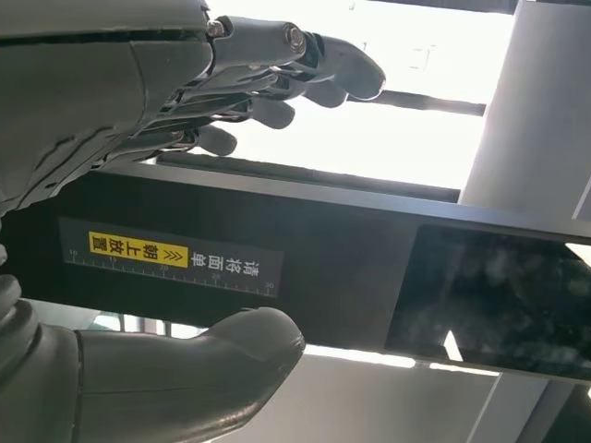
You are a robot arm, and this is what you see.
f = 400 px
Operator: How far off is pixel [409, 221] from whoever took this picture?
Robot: 30.0 cm
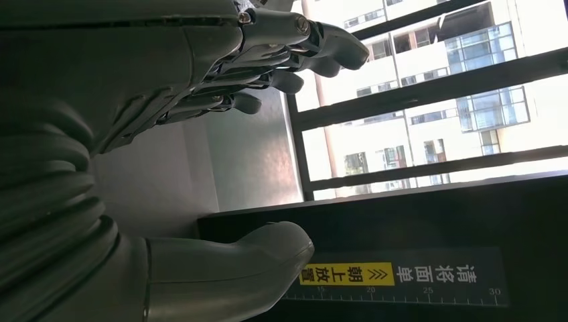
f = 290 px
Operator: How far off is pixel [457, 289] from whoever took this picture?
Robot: 22.1 cm
